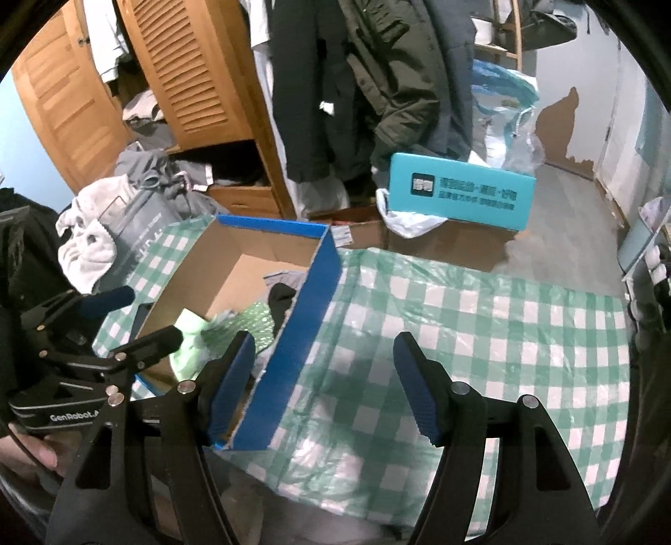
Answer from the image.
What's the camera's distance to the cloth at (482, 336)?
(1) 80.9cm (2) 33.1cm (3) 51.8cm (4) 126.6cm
(2) 33.1cm

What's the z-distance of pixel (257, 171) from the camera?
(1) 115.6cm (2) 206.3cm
(1) 115.6cm

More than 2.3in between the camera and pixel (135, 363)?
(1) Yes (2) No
(1) Yes

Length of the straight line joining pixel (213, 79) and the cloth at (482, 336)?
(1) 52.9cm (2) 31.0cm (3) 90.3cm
(3) 90.3cm

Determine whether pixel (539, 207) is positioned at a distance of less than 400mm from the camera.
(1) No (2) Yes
(1) No

